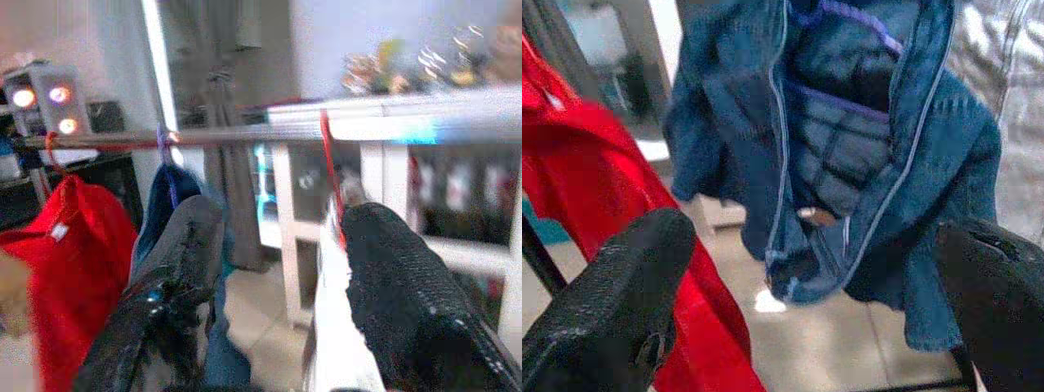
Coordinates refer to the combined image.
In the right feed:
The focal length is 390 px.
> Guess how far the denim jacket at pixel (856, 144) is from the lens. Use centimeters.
33.7 centimeters
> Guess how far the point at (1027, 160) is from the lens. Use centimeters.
36.4 centimeters
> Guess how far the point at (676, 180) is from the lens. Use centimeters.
51.4 centimeters
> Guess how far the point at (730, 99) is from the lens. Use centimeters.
37.5 centimeters
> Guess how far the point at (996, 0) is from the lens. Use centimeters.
32.7 centimeters
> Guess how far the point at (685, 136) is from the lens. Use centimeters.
46.5 centimeters
